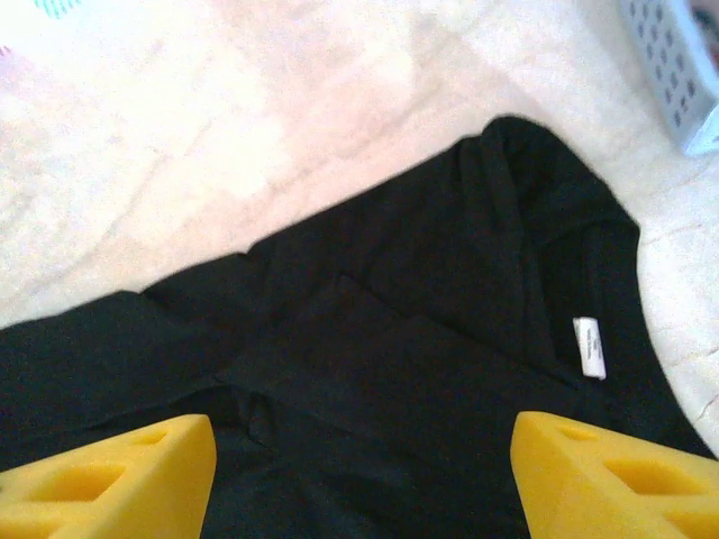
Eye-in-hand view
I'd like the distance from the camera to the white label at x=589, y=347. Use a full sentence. The camera sees the white label at x=589, y=347 at a depth of 24.5 cm.
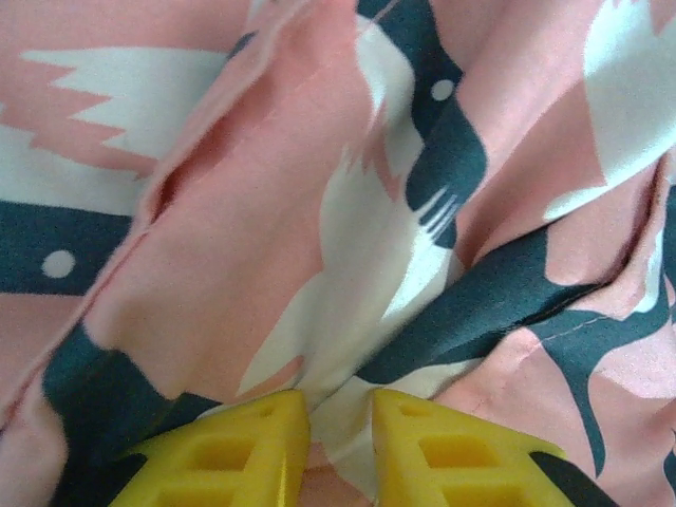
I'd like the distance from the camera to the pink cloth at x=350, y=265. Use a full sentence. The camera sees the pink cloth at x=350, y=265 at a depth of 7.7 cm.
